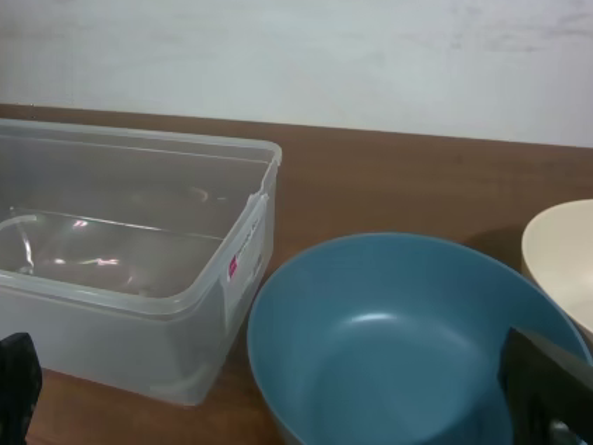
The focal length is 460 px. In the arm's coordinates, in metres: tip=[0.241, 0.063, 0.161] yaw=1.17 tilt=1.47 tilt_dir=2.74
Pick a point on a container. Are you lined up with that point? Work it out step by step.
Container: at (96, 246)
Spot straight below the gripper: below the image
Error right in the image ≈ -0.160 m
Error up in the image ≈ 0.272 m
Image right, in the arm's axes = (cos(yaw), sin(yaw)) = (cos(1.17), sin(1.17)) = (0.390, 0.921)
Image up, in the arm's axes = (-sin(yaw), cos(yaw)) = (-0.921, 0.390)
Move = error right × image right + error up × image up = -0.160 × (0.390, 0.921) + 0.272 × (-0.921, 0.390) = (-0.313, -0.041) m
New position = tip + move = (0.241, 0.063) + (-0.313, -0.041) = (-0.072, 0.022) m
Length of the move = √((-0.313)² + (-0.041)²) = 0.316 m
Lined up (within 0.02 m)? 0.316 ≥ 0.02, so no
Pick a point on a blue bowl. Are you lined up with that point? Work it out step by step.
Blue bowl: at (384, 313)
Spot straight below the gripper: below the image
Error right in the image ≈ 0.079 m
Error up in the image ≈ 0.164 m
Image right, in the arm's axes = (cos(yaw), sin(yaw)) = (cos(1.17), sin(1.17)) = (0.390, 0.921)
Image up, in the arm's axes = (-sin(yaw), cos(yaw)) = (-0.921, 0.390)
Move = error right × image right + error up × image up = 0.079 × (0.390, 0.921) + 0.164 × (-0.921, 0.390) = (-0.120, 0.137) m
New position = tip + move = (0.241, 0.063) + (-0.120, 0.137) = (0.121, 0.200) m
Length of the move = √((-0.120)² + 0.137²) = 0.182 m
Lined up (within 0.02 m)? 0.182 ≥ 0.02, so no
